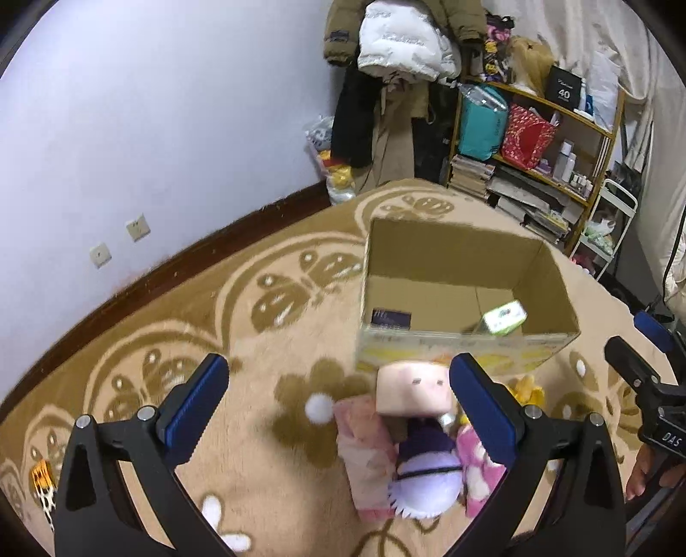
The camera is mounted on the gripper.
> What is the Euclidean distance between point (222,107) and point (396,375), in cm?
109.2 cm
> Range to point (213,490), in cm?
18.8 cm
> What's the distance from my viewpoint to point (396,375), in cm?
24.3 cm
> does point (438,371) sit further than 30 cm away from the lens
No
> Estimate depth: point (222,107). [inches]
31.9 in
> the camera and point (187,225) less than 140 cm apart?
Yes
